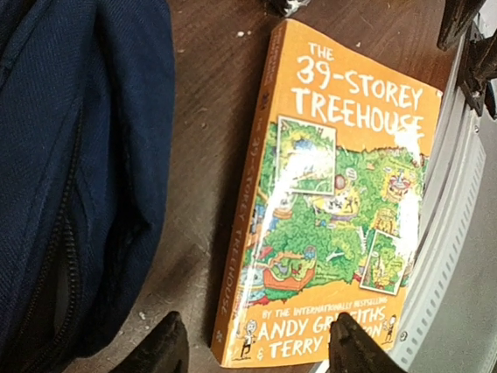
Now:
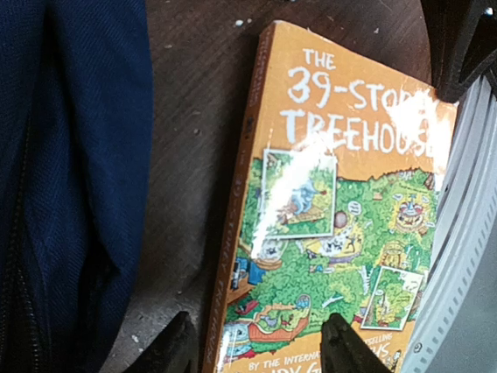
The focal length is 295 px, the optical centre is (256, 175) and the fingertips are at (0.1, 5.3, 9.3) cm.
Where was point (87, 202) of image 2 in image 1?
[123, 169]
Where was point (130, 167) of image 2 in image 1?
[161, 140]
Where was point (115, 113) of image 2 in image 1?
[152, 95]
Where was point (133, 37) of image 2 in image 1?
[162, 37]
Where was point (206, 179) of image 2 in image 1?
[211, 167]
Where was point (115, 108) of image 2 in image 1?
[151, 91]
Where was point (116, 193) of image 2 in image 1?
[152, 158]
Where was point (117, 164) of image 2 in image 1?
[153, 135]
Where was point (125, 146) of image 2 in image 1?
[158, 123]
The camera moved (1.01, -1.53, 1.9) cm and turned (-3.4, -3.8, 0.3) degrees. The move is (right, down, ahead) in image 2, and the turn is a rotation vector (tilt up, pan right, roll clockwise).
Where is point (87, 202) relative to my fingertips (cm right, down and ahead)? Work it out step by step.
In image 1: (123, 169)
Lens distortion: too large to triangulate
Depth ≈ 7.5 cm
Right of the camera ≈ -4.8 cm
Down from the camera ≈ 0.8 cm
Offset = (right, down, depth) - fingertips = (-4.8, 0.8, 7.5) - (0.1, 5.3, 9.3) = (-4.9, -4.5, -1.8) cm
Between the fingers? no
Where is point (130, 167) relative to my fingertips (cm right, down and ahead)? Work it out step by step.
In image 1: (161, 140)
Lens distortion: too large to triangulate
Depth ≈ 8.2 cm
Right of the camera ≈ -3.7 cm
Down from the camera ≈ -0.2 cm
Offset = (right, down, depth) - fingertips = (-3.7, -0.2, 8.2) - (0.1, 5.3, 9.3) = (-3.8, -5.5, -1.1) cm
Between the fingers? no
